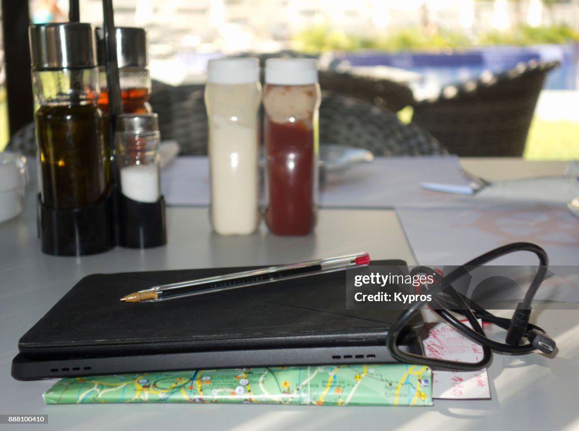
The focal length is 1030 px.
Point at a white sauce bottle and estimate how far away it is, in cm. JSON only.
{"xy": [234, 143], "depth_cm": 89.6}
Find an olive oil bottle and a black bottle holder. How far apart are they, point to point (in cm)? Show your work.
Olive oil bottle: at (70, 140), depth ~ 82.8 cm
Black bottle holder: at (76, 229), depth ~ 85.7 cm
Offset in the image plane ~ 7.2 cm
Depth offset = 85.7 - 82.8 = 2.9 cm
Distance = sqrt(offset in the image plane**2 + depth offset**2) = sqrt(7.2**2 + 2.9**2) = 7.8 cm
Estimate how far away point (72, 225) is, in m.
0.855
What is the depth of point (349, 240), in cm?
90.3
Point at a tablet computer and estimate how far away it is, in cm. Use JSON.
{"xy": [206, 327], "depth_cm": 65.2}
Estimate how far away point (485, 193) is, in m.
0.996
